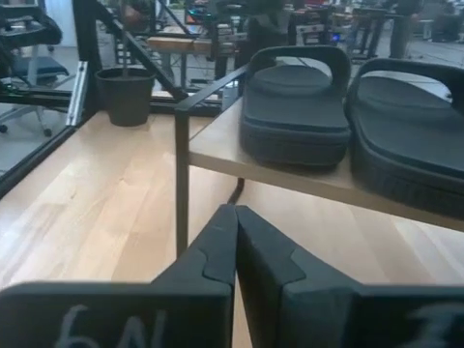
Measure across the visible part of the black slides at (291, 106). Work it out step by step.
Actual span ~ 7.8 cm
Opposite edges: (242, 106), (343, 108)
Span in pixels = sqrt((343 - 242)**2 + (108 - 106)**2) = 101 px
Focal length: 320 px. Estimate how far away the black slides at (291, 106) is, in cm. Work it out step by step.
Distance = focal length * actual span / span in pixels = 320 * 7.8 / 101 = 24.7 cm
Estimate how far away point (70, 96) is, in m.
0.741
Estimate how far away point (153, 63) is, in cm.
69.3
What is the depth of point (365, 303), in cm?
3.6
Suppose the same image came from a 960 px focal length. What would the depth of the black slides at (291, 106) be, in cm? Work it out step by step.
Distance = focal length * actual span / span in pixels = 960 * 7.8 / 101 = 74.1 cm
